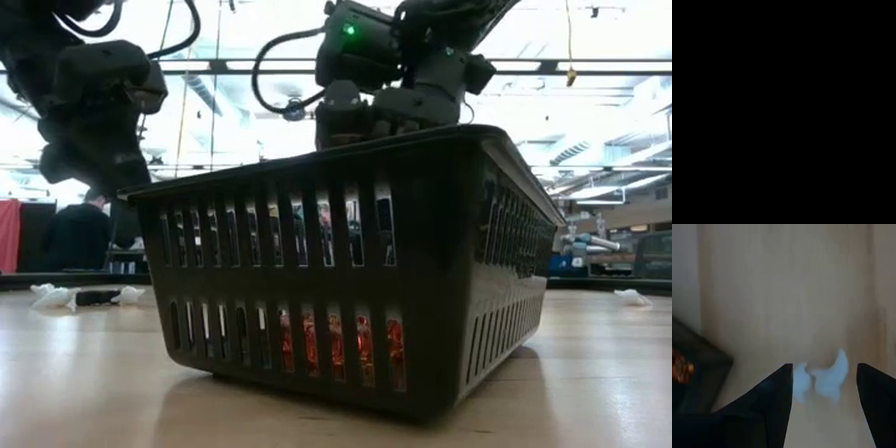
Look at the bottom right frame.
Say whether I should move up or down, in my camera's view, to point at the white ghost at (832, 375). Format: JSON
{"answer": "down"}
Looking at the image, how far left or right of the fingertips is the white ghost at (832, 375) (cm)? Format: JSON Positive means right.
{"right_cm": 0.8}
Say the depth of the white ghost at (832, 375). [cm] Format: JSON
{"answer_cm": 13.7}
